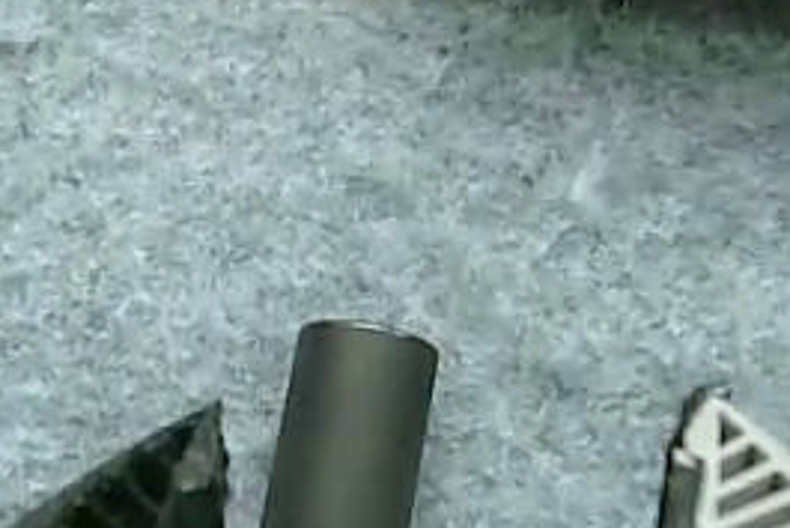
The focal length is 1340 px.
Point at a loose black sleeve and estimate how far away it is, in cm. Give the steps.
Pixel: (338, 469)
Edge pixels: (272, 456), (415, 483)
Size in pixels = sqrt((415 - 272)**2 + (483 - 456)**2) = 146 px
Real size ~ 1.7 cm
Distance = focal length * real size / size in pixels = 1340 * 1.7 / 146 = 15.6 cm
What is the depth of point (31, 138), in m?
0.188
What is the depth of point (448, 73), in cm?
18.7
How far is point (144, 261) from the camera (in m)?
0.181
